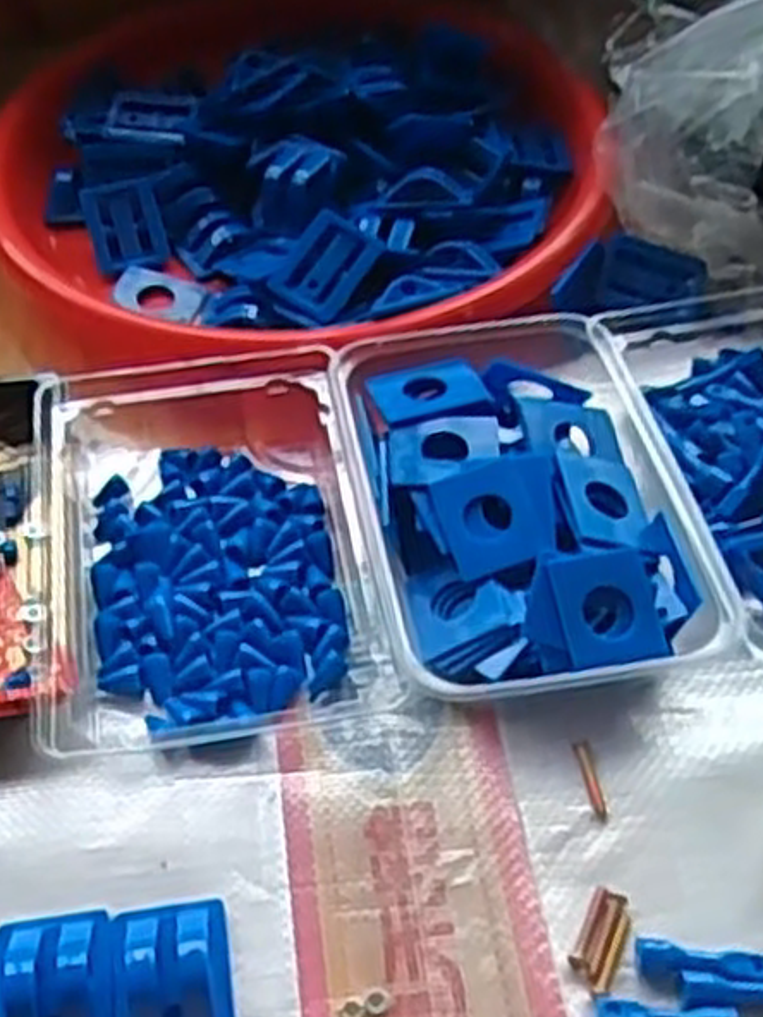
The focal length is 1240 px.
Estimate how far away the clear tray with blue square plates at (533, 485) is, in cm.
45.3
